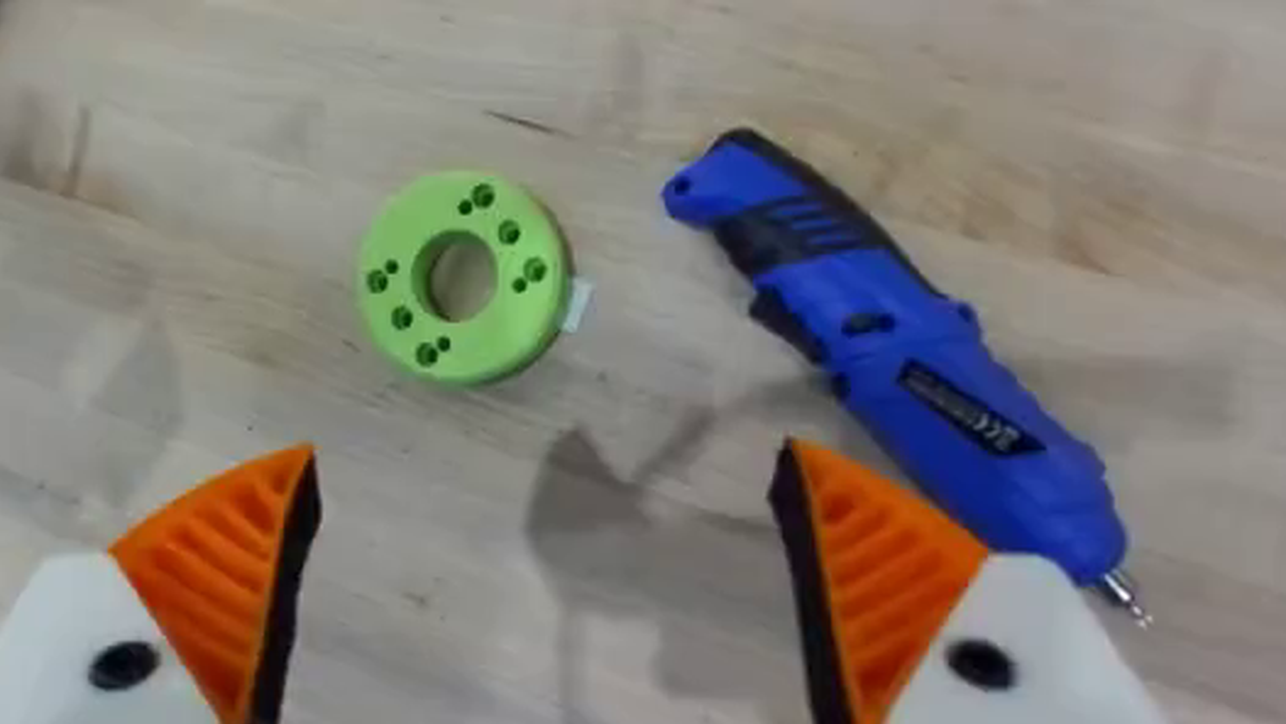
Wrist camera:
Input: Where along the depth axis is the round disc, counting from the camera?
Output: 15.3 inches
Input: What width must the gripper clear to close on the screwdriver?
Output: 2.0 inches
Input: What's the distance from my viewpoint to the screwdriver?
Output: 12.1 inches
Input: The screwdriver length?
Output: 8.9 inches
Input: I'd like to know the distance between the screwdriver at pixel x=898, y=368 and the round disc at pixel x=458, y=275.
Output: 7.2 inches
